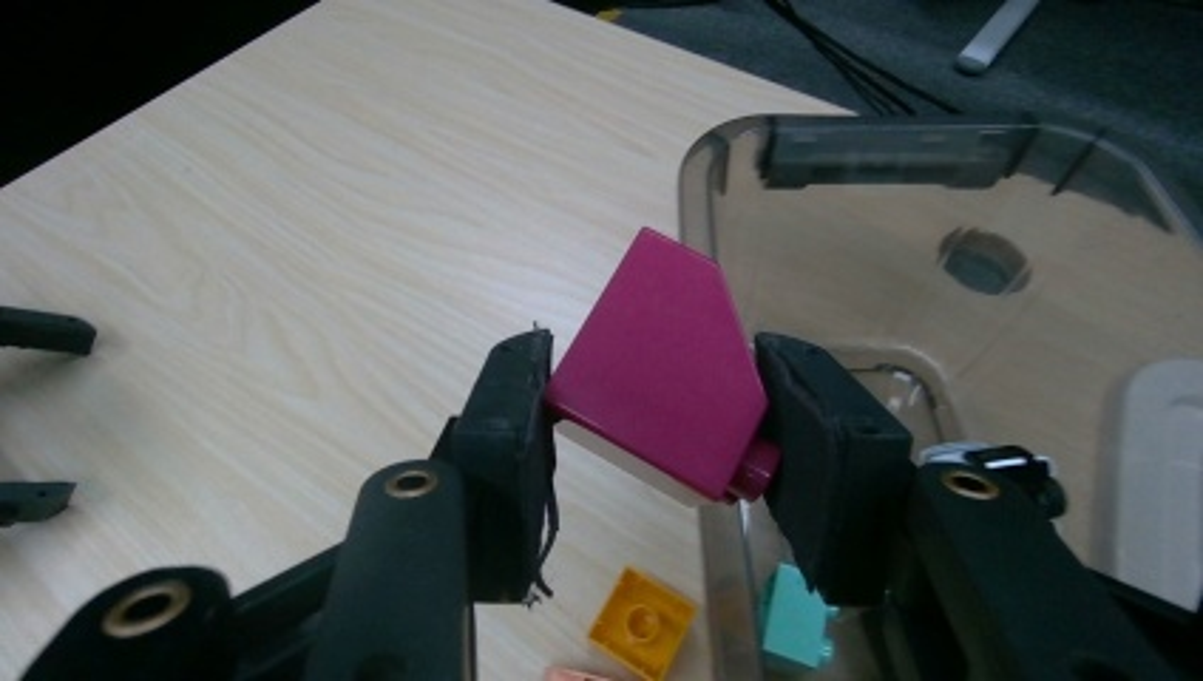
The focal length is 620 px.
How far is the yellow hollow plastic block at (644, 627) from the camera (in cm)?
22.6
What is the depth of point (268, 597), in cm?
6.1
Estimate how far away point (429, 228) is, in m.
0.376
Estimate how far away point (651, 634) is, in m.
0.233
